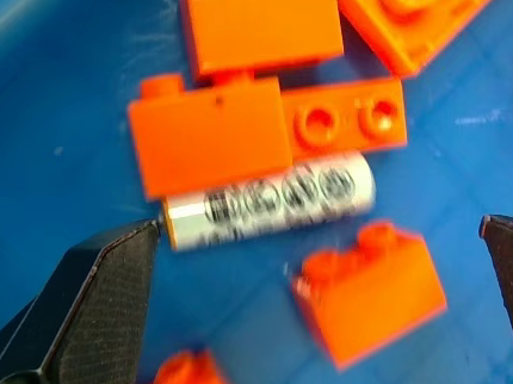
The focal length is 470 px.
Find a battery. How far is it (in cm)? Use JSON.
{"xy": [321, 191], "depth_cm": 10.6}
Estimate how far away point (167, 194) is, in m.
0.094
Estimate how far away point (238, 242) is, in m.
0.114
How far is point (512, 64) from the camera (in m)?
0.131
